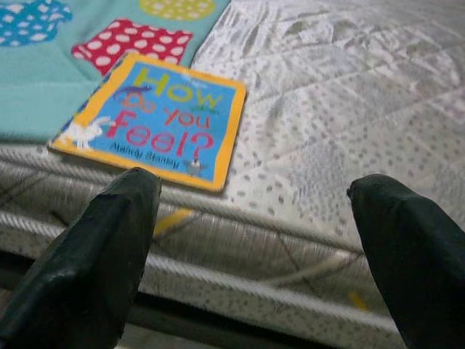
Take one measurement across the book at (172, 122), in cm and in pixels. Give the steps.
Real span ≈ 16.6 cm
Endpoints: (88, 99), (234, 139)
Apparent span = √((234 − 88)² + (139 − 99)²) = 151 px
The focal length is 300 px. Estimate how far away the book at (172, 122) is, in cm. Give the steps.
Distance from the camera = focal length × real span ÷ apparent span = 300 × 16.6 ÷ 151 = 33.0 cm
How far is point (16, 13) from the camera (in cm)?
43.1
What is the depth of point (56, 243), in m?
0.061
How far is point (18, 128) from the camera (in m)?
0.291
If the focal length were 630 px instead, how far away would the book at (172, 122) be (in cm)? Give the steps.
Distance from the camera = focal length × real span ÷ apparent span = 630 × 16.6 ÷ 151 = 69.3 cm
